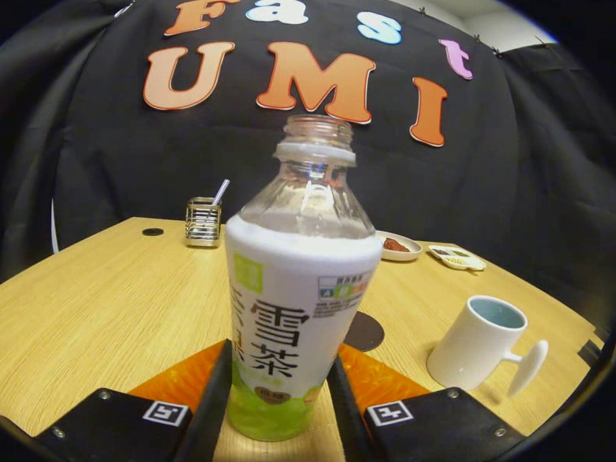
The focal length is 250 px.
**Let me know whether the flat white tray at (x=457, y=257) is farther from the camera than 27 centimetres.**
Yep.

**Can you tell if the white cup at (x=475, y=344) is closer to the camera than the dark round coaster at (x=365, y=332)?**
Yep.

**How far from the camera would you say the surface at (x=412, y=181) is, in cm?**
Approximately 74.6 centimetres.

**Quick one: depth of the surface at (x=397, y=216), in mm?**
Approximately 769 millimetres.

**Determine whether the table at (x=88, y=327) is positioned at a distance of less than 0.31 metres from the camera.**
Yep.

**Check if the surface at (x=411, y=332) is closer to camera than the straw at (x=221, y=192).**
Yep.

